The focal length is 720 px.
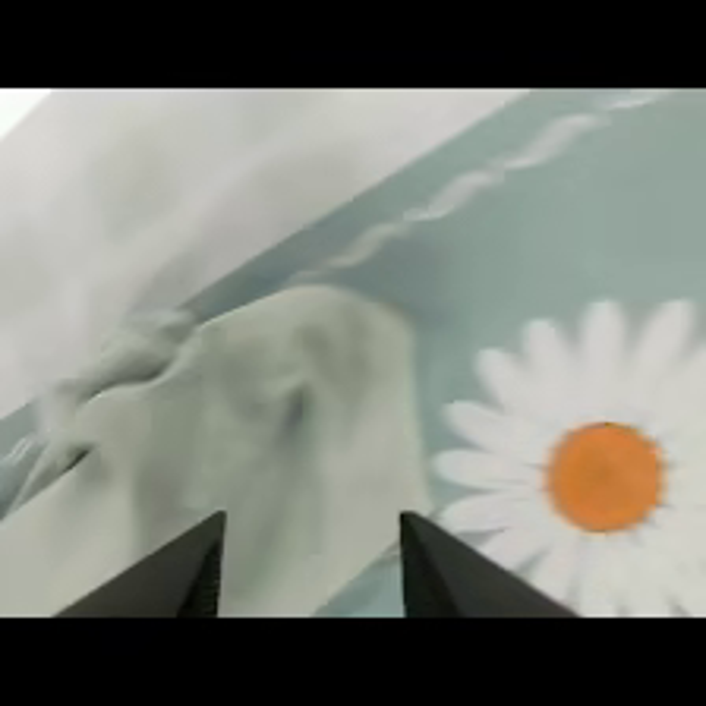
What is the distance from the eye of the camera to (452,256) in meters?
0.267

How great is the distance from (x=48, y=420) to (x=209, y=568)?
22.7cm

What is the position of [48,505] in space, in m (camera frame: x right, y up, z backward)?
(-0.133, -0.059, -0.372)

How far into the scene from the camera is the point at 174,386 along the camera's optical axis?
323 millimetres

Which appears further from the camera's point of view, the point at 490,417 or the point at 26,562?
the point at 26,562

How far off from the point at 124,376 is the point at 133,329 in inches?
0.91

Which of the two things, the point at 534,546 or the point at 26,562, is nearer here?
the point at 534,546

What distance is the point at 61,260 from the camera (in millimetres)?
352

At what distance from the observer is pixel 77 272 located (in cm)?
34.8

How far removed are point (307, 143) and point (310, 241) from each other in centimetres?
3.9

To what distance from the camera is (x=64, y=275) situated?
13.87 inches

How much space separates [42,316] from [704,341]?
0.291 metres

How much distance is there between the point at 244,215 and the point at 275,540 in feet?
0.458

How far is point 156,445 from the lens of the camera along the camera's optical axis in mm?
331

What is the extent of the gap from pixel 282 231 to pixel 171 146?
2.65 inches

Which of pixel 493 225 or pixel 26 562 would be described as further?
pixel 26 562

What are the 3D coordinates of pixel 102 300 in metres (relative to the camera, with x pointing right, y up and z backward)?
(-0.097, 0.043, -0.343)

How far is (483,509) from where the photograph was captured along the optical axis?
0.894ft

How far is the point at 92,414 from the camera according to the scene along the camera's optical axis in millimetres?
348

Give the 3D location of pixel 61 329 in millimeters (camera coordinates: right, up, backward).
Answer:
(-121, 31, -357)

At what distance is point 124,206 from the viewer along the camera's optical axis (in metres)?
0.331
